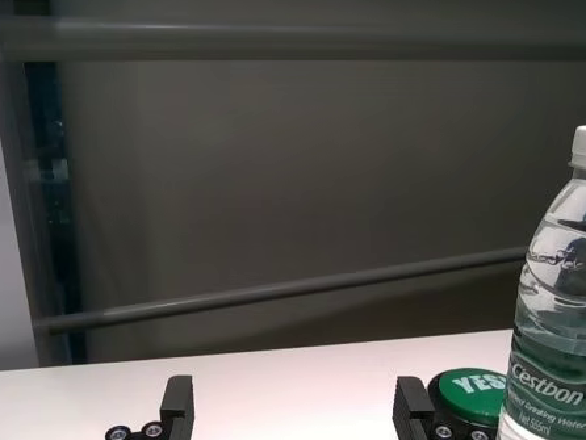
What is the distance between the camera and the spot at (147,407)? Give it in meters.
~0.405 meters
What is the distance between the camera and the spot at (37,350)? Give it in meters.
~0.563 meters
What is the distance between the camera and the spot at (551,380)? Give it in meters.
~0.267 meters
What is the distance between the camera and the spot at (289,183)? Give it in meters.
~0.853 meters
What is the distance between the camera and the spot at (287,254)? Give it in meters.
~0.891 meters
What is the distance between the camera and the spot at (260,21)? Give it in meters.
~0.731 meters
